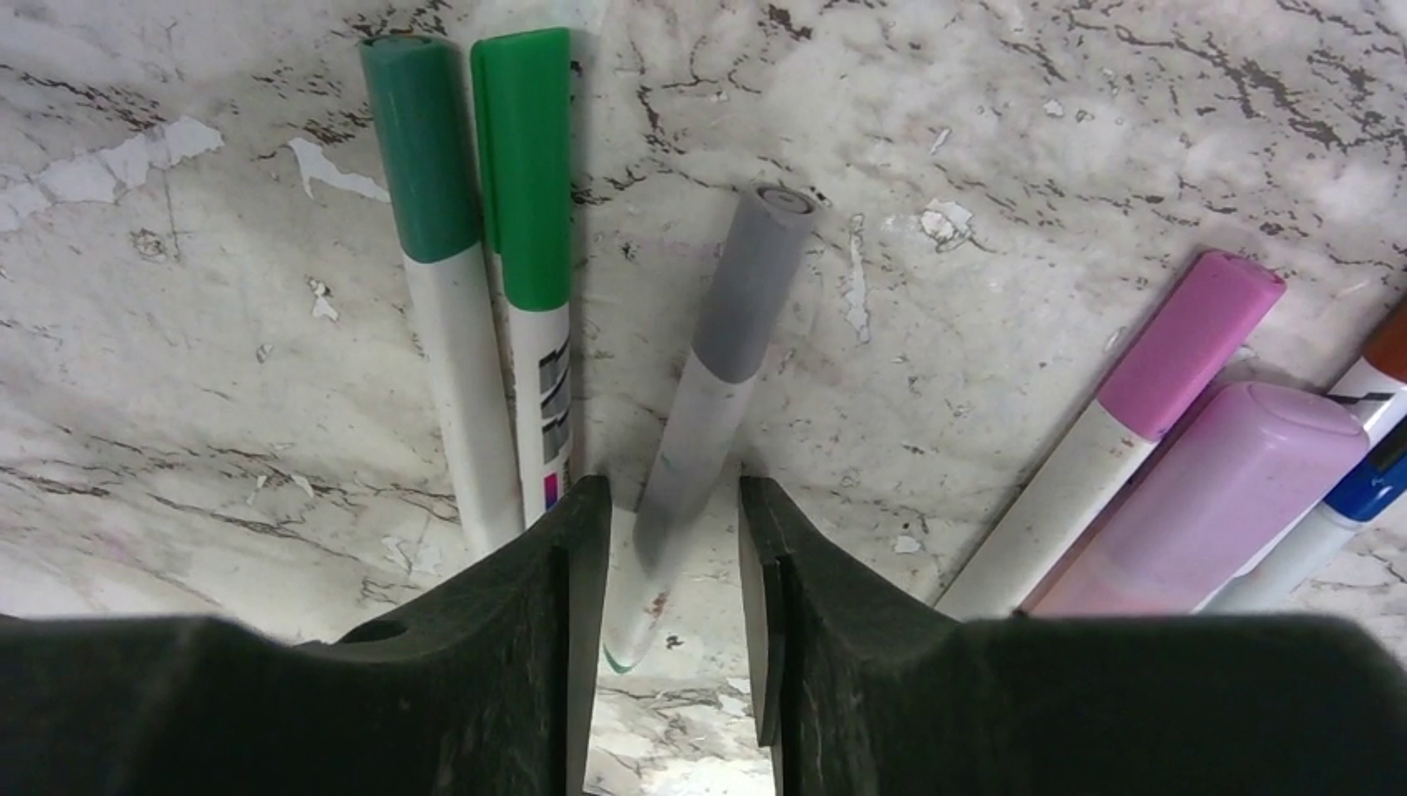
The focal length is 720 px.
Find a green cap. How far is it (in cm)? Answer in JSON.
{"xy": [520, 65], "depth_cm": 9.4}
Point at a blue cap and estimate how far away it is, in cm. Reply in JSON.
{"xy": [1369, 488], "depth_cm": 12.5}
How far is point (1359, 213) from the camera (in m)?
0.107
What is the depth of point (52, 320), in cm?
13.7
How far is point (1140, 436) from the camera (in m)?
0.121
